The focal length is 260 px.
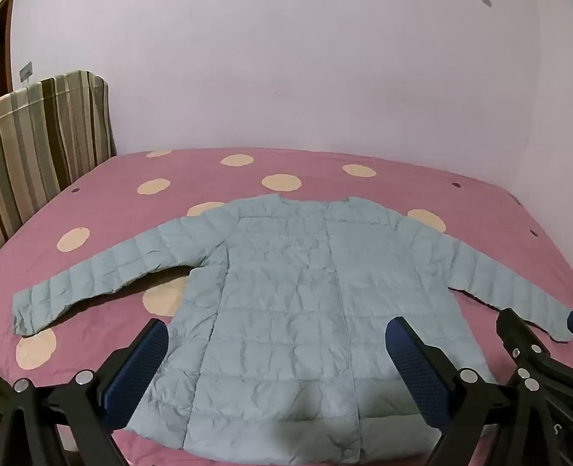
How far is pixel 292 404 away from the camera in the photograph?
24.8cm

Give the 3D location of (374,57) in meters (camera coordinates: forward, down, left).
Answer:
(0.739, -0.630, -0.317)

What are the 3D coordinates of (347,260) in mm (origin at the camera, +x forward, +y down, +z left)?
(454, 48, -110)

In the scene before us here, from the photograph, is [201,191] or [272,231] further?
[201,191]

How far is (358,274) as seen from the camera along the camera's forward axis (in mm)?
431

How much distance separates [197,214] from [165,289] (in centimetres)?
24.2

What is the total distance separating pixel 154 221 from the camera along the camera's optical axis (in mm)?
586

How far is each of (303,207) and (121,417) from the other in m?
0.555

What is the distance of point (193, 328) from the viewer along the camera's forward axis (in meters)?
0.334

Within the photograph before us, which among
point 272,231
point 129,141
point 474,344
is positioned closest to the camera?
point 474,344

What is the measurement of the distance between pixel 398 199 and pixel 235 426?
2.283 feet

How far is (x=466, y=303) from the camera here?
405 mm

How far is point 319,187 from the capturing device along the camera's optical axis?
734 mm

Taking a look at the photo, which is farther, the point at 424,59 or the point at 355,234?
the point at 424,59

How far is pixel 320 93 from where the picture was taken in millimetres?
850

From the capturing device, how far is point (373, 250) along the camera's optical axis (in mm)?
477

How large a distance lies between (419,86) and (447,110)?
14.9cm

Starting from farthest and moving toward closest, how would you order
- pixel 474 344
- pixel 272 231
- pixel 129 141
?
1. pixel 129 141
2. pixel 272 231
3. pixel 474 344

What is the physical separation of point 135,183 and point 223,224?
1.588ft

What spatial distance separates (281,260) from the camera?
0.444 meters

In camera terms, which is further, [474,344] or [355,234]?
[355,234]

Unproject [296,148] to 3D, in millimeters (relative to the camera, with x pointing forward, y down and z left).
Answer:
(984, -334, -39)

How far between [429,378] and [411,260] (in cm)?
43.8
